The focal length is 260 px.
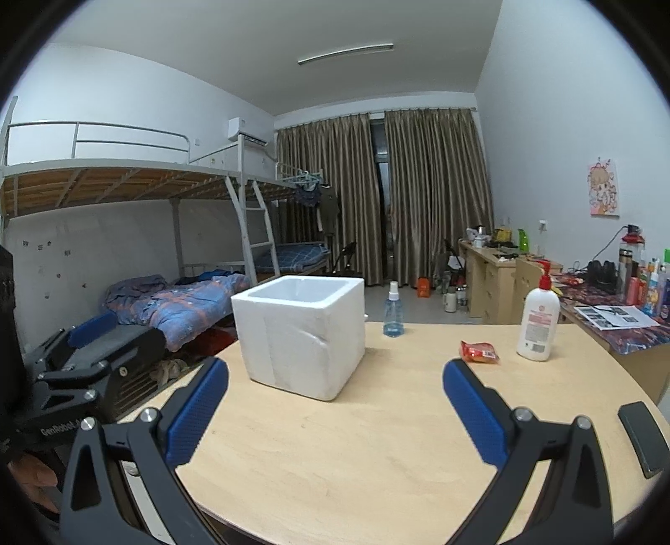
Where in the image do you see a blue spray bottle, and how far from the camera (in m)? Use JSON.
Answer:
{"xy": [393, 312], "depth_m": 0.586}

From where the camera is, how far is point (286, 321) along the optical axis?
0.36 metres

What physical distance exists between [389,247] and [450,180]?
4.688 feet

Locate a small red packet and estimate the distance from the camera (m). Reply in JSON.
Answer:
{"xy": [478, 351], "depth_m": 0.430}

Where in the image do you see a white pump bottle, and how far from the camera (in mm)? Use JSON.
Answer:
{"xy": [537, 316], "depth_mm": 378}

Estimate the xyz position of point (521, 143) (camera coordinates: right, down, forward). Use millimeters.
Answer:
(1807, -1382, 1720)

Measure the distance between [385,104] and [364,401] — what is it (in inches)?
165.88

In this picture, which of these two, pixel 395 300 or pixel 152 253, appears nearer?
pixel 395 300

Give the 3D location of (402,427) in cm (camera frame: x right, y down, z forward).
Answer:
(9.1, 19.5, 30.6)

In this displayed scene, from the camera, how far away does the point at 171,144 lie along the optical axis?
2066mm

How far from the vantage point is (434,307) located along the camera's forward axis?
287.5 centimetres

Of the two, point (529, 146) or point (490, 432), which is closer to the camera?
point (490, 432)

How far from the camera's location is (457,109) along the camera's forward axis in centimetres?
288.7

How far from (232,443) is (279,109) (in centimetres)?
469.9

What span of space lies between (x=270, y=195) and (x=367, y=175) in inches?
57.58

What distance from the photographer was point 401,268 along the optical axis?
12.234 ft

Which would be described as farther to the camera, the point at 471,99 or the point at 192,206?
the point at 471,99

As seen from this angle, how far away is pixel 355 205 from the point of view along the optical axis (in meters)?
3.75

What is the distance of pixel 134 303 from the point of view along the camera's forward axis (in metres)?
1.46

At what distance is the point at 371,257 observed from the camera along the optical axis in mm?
3852
